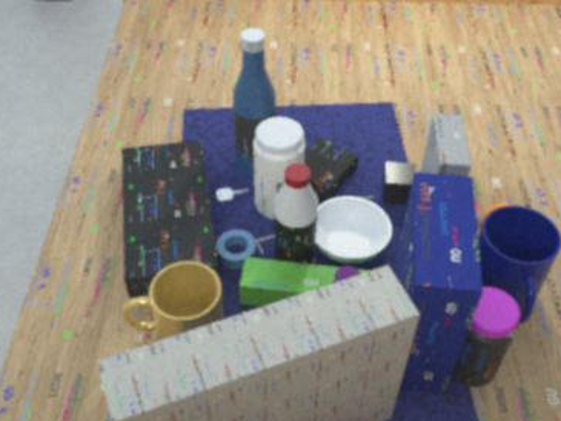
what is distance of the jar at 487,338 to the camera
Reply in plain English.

Looks like 28.7in.

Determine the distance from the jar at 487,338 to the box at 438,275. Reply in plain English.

roughly 4.7in

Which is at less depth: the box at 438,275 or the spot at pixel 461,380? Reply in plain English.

Pretty sure it's the box at 438,275.

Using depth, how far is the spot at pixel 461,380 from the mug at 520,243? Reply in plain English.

About 8.0in apart.

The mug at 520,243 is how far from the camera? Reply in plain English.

I'd estimate 35.0in.

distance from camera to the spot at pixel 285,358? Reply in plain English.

It's 23.3in away.

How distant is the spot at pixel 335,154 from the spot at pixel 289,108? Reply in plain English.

My estimate is 6.2in.

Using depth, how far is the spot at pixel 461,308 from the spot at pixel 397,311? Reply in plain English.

Best guess: 3.4in.

